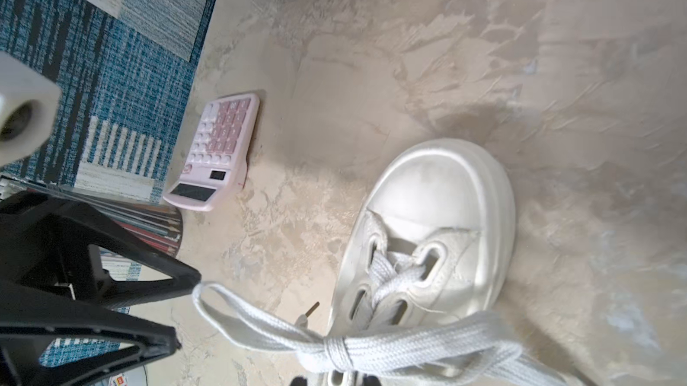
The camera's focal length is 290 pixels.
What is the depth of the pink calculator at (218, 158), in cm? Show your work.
True size ≈ 14.4 cm
Edges: (194, 210), (249, 93)
Apparent size = sqrt((249 - 194)^2 + (210 - 93)^2) = 129 px
Distance from the camera = focal length * true size / apparent size = 290 * 14.4 / 129 = 32.4 cm
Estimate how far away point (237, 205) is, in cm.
35.9
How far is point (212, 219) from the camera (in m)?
0.390
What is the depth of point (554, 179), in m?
0.169
